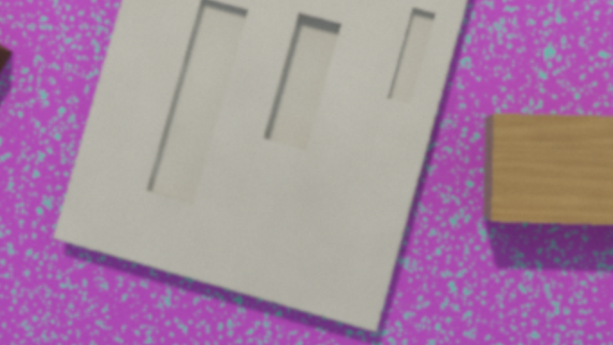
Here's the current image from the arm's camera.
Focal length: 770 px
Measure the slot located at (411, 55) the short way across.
0.8 cm
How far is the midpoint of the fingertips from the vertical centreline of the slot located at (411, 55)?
6.8 cm
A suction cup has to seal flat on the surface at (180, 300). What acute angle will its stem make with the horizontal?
90°
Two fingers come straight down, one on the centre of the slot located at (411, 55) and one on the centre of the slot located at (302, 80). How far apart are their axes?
3.7 cm
